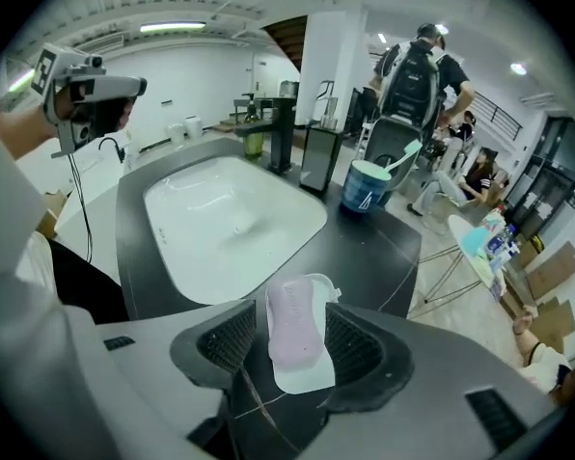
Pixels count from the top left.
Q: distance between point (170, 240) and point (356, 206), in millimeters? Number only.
344

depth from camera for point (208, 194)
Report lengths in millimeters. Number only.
297

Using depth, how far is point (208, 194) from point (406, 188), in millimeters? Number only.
2757

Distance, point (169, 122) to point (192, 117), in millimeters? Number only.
678

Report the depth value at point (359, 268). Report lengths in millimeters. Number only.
198

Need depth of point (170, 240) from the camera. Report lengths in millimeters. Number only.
211

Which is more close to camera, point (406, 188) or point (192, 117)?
point (406, 188)

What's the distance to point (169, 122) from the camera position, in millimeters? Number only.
2814

